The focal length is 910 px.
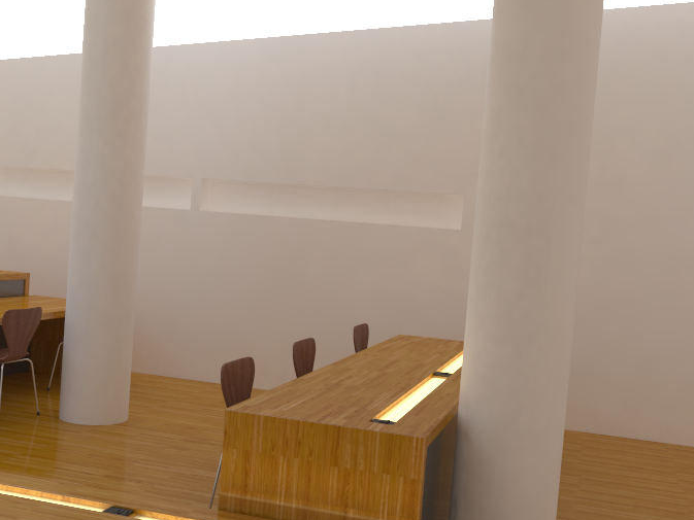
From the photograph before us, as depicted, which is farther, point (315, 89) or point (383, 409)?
point (315, 89)

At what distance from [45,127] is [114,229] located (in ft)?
8.77

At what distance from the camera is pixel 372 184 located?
275 inches

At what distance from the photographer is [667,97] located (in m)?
6.44

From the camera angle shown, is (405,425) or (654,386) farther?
(654,386)

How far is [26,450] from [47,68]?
4.01 m

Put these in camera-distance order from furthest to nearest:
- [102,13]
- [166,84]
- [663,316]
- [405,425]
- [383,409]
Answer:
[166,84] > [663,316] > [102,13] > [383,409] > [405,425]

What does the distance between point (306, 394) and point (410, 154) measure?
3.44 metres

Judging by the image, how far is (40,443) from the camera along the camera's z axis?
16.4 ft

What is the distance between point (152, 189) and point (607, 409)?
4050 millimetres

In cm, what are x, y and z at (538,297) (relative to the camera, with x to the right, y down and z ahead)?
(73, 14, 353)

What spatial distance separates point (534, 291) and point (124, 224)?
2.93 meters

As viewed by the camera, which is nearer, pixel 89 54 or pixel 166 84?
pixel 89 54

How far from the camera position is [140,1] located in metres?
5.52

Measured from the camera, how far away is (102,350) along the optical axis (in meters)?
5.53

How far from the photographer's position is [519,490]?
355cm

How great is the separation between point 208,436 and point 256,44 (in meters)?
3.26

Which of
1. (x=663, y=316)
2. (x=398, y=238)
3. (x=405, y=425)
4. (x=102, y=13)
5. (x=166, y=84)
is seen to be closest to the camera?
(x=405, y=425)

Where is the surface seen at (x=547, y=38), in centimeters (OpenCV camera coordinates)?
(75, -84, 350)

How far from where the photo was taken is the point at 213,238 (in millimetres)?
7338

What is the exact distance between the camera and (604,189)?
655cm

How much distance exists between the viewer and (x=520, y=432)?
3.54m

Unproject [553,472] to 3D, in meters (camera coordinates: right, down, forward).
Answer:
(0.81, 0.84, 3.61)
